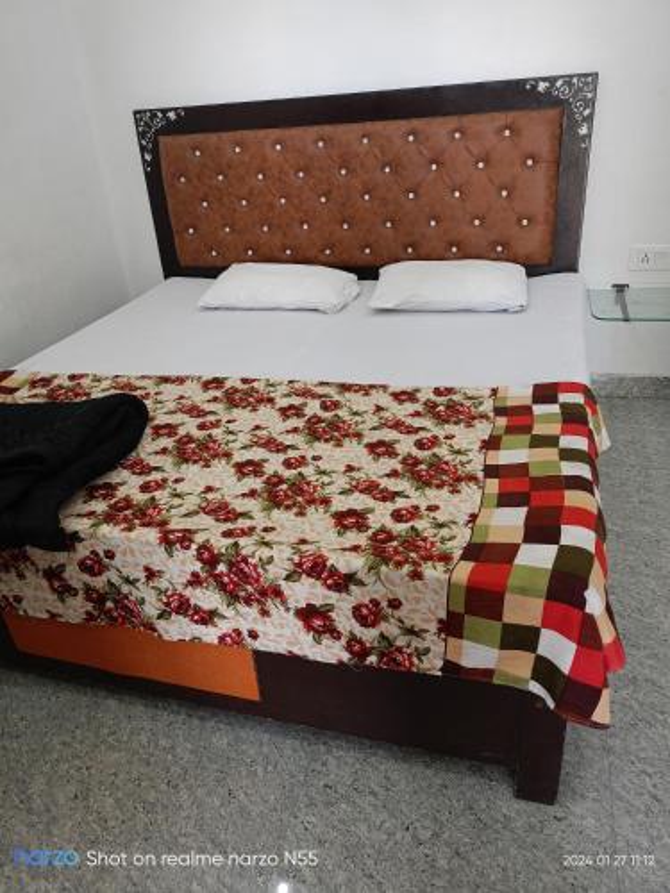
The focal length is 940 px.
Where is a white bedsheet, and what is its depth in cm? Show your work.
Position in the image: (331, 338)
Endpoints: (25, 365), (583, 338)
Size in the image = sqrt((583 - 25)^2 + (365 - 338)^2) = 559 px
True size ≈ 189.7 cm
Distance = focal length * true size / size in the image = 940 * 189.7 / 559 = 319.0 cm
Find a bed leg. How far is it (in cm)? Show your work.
Position in the image: (538, 752)
Endpoints: (538, 699), (538, 802)
Size in the image = 802 - 699 = 103 px
True size ≈ 24.3 cm
Distance = focal length * true size / size in the image = 940 * 24.3 / 103 = 221.8 cm
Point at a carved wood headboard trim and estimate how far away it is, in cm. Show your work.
Position in the image: (374, 177)
Endpoints: (149, 188), (588, 159)
Size in the image = sqrt((588 - 149)^2 + (188 - 159)^2) = 440 px
True size ≈ 169.5 cm
Distance = focal length * true size / size in the image = 940 * 169.5 / 440 = 362.1 cm
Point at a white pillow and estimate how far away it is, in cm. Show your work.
Position in the image: (283, 288)
Endpoints: (202, 295), (360, 288)
Size in the image = sqrt((360 - 202)^2 + (295 - 288)^2) = 158 px
True size ≈ 59.8 cm
Distance = focal length * true size / size in the image = 940 * 59.8 / 158 = 355.8 cm
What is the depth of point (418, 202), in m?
3.606
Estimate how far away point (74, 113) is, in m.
3.872
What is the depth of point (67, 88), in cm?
381.6
